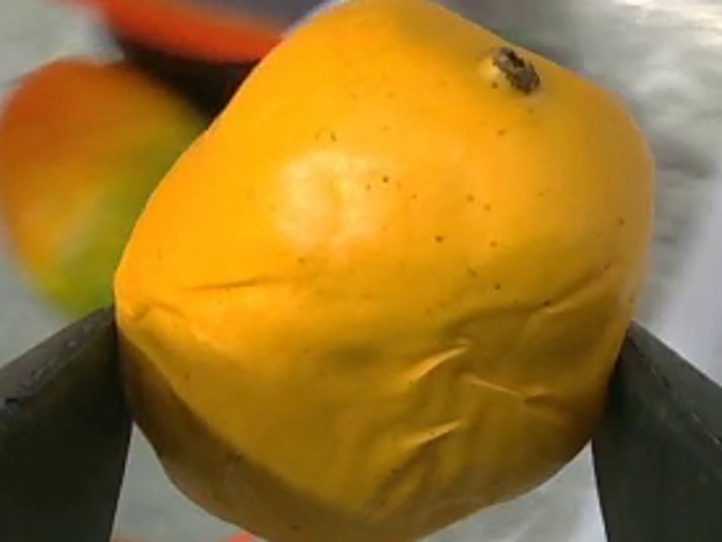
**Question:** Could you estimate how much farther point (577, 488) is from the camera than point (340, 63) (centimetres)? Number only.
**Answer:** 25.2

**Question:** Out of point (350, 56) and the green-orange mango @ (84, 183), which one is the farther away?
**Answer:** green-orange mango @ (84, 183)

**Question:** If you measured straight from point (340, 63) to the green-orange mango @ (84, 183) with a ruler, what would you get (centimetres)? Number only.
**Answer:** 15.6

